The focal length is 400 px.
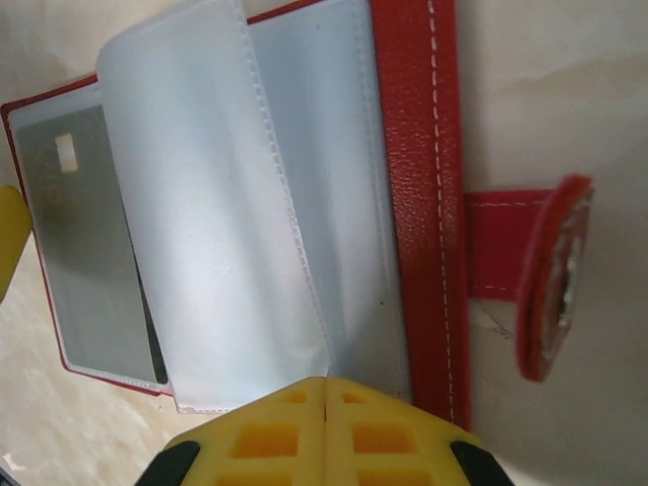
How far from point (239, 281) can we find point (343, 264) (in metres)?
0.03

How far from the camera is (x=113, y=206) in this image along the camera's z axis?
4.64 inches

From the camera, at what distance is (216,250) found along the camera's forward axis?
98 millimetres

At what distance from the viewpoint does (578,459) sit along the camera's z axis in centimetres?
8.0

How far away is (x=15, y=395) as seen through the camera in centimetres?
21.7

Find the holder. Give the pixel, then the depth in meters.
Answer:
(415, 203), 0.079 meters

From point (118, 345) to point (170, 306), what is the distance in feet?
0.14

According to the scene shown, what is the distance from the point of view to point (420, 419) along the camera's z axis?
0.07 metres

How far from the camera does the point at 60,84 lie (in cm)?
13.3

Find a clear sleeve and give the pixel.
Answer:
[213, 203]

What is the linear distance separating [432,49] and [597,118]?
3.0 centimetres

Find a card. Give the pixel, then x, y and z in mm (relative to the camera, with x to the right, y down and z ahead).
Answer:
(86,243), at (-78, -1, 129)

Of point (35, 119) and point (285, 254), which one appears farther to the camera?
point (35, 119)

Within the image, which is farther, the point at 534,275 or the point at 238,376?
the point at 238,376

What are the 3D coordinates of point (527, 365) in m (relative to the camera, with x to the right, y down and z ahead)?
(0.040, 0.023, 0.077)

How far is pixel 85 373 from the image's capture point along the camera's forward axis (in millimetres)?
152

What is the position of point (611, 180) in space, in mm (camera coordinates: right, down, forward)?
(48, -11, 67)

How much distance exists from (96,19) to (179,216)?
0.230 ft

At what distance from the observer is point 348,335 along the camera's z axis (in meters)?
0.09

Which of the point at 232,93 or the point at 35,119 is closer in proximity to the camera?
the point at 232,93
